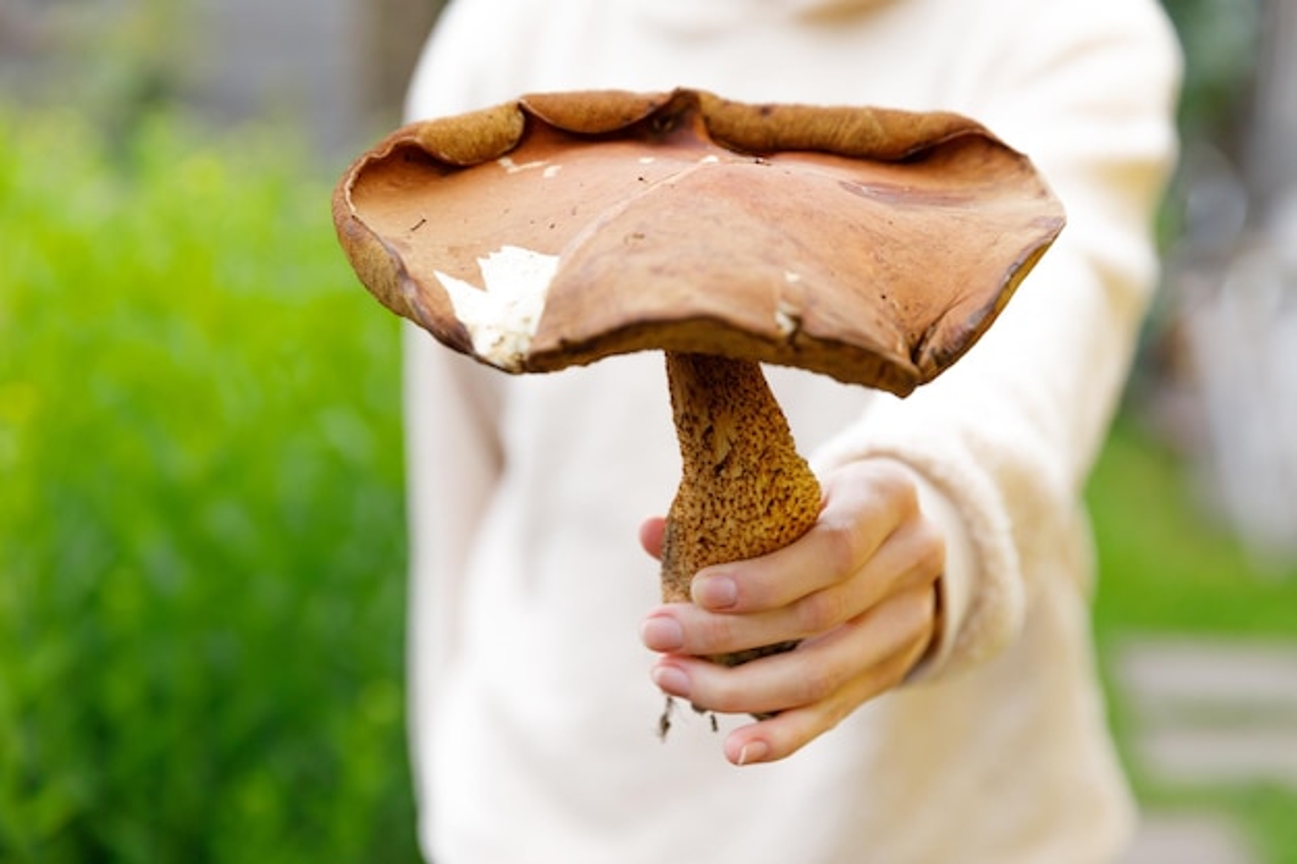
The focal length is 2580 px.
The real-world width of the mushroom stem seen at [732, 477] is close to 4.2 cm.
The estimated width of the mushroom is 19.8 cm.
